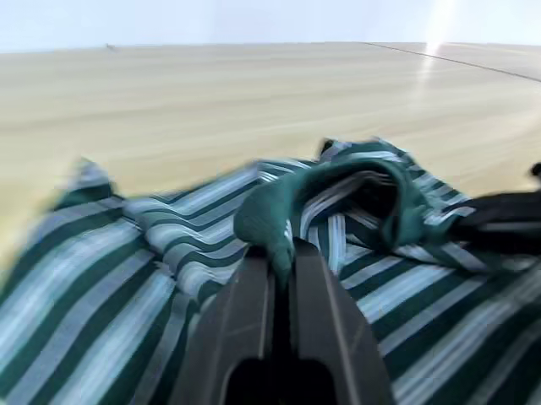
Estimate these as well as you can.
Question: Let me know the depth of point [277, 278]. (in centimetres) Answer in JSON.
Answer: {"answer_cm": 7.1}

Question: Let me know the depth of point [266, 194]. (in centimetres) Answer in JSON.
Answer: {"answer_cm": 9.6}

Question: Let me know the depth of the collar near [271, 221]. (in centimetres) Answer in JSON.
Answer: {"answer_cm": 8.3}

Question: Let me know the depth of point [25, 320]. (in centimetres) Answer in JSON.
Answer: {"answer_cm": 11.2}

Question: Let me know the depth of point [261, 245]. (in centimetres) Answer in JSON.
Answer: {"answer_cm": 8.0}

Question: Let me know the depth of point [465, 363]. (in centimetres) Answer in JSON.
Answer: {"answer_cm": 11.9}

